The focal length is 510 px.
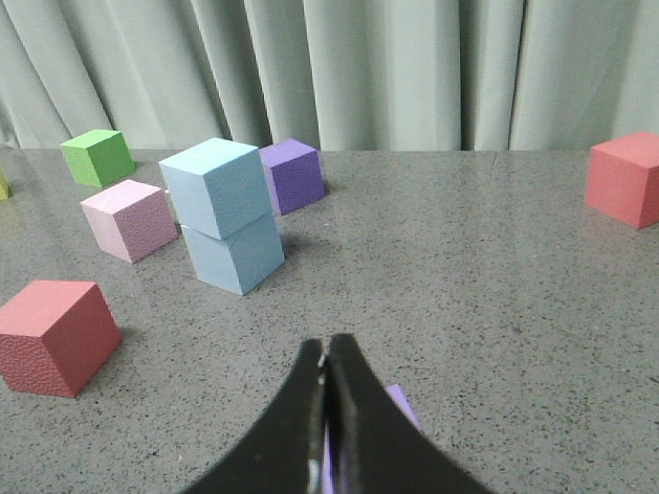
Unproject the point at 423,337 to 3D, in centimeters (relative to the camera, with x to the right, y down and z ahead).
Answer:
(7.0, 6.7, 38.3)

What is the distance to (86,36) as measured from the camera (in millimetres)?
781

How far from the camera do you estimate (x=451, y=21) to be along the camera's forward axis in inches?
22.92

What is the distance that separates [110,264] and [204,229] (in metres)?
0.166

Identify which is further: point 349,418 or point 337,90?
point 337,90

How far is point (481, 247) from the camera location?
18.46 inches

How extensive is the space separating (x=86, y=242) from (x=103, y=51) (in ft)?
1.186

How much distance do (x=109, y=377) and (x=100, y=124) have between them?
0.581 m

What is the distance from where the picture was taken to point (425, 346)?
37.5 cm

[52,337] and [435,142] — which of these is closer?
[52,337]

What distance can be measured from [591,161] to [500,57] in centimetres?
17.6

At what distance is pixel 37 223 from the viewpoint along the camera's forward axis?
64.7 centimetres

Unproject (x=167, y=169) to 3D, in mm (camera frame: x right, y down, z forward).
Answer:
(-133, -64, 420)

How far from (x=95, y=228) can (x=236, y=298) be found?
19.7 cm

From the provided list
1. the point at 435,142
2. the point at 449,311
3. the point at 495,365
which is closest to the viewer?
the point at 495,365

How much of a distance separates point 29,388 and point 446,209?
40.0cm

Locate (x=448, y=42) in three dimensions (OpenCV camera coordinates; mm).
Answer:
(138, -236, 594)

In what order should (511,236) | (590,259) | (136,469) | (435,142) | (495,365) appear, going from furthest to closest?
1. (435,142)
2. (511,236)
3. (590,259)
4. (495,365)
5. (136,469)

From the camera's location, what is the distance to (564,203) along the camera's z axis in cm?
51.2

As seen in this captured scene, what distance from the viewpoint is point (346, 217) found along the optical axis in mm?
550

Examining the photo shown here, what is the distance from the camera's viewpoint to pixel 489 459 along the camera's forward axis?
296 mm

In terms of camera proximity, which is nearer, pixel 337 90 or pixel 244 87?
pixel 337 90

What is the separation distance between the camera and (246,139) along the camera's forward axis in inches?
30.70
